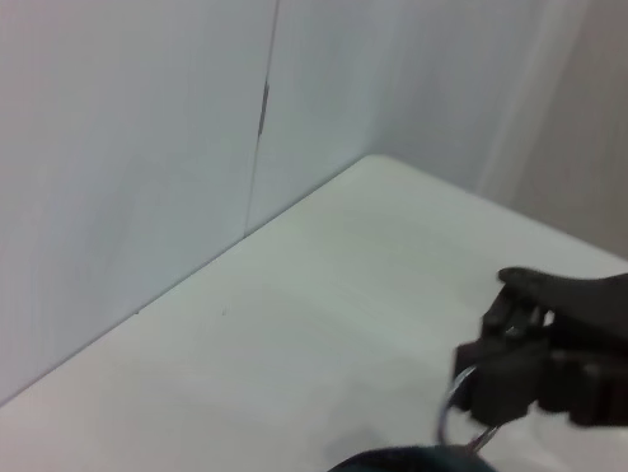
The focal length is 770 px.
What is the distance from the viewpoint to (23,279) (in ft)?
1.468

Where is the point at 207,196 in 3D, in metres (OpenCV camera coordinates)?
(-0.080, -0.030, 0.580)

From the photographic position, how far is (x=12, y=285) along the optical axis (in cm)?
44.1

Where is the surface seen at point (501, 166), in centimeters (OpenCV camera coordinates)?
(32.2, -12.0, 135.0)

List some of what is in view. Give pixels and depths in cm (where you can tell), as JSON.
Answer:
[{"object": "ring", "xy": [455, 414]}, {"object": "white wall", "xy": [87, 140], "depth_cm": 43.6}]

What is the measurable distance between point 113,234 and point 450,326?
11.05 inches

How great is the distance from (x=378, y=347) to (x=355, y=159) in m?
0.267

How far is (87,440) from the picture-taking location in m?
0.472

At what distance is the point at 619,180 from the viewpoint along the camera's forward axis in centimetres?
137.2

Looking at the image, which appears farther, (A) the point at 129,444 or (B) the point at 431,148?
(B) the point at 431,148

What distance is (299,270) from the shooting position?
0.649 m

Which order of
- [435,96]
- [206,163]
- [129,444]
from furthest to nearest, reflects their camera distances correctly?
1. [435,96]
2. [206,163]
3. [129,444]

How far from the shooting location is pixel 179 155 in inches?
20.53

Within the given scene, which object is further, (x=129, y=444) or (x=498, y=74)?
(x=498, y=74)

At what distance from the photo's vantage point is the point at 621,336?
330 mm

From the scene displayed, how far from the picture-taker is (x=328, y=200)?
74.4 cm

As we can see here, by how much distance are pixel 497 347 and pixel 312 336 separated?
255 mm

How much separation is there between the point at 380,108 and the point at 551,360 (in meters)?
0.489
